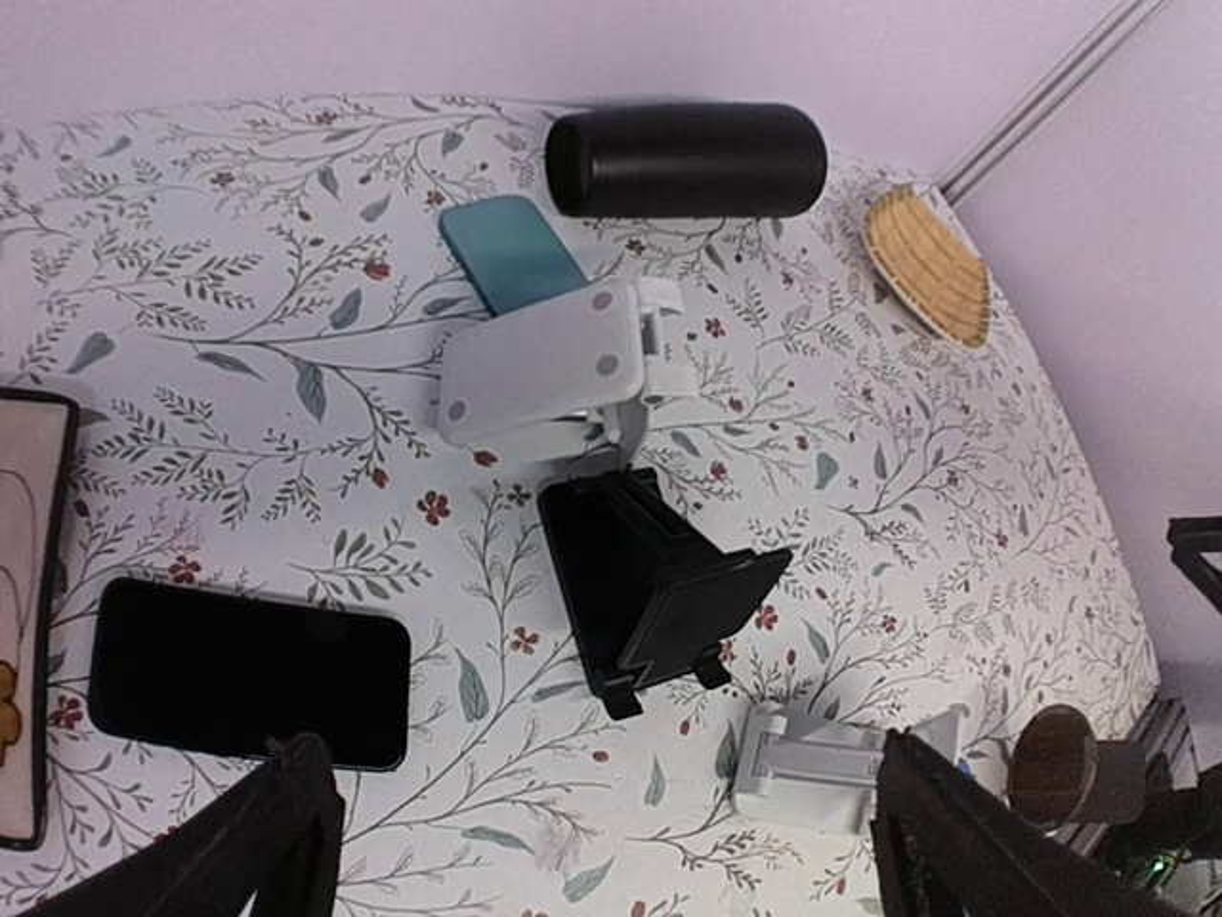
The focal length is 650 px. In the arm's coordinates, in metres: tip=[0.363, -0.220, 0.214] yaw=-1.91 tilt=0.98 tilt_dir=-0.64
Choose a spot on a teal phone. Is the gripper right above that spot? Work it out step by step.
Teal phone: at (516, 262)
Going straight down, the gripper lands at: (424, 759)
Error right in the image ~ 0.025 m
Error up in the image ~ 0.286 m
Image right, in the arm's axes = (cos(yaw), sin(yaw)) = (cos(-1.91), sin(-1.91)) = (-0.333, -0.943)
Image up, in the arm's axes = (-sin(yaw), cos(yaw)) = (0.943, -0.333)
Move = error right * image right + error up * image up = 0.025 * (-0.333, -0.943) + 0.286 * (0.943, -0.333) = (0.261, -0.119) m
New position = tip + move = (0.363, -0.220) + (0.261, -0.119) = (0.624, -0.339) m
Length of the move = sqrt(0.261**2 + (-0.119)**2) = 0.287 m
Lined up (within 0.02 m)? 0.287 >= 0.02, so no
